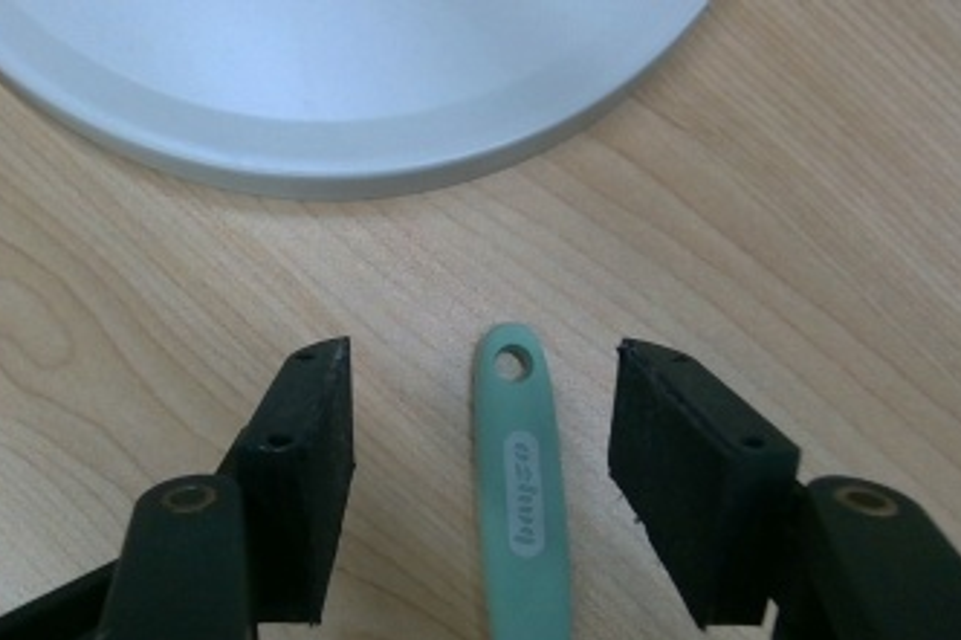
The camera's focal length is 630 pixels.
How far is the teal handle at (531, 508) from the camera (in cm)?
12.8
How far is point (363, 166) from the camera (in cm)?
13.0
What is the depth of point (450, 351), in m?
0.137
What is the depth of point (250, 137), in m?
0.129
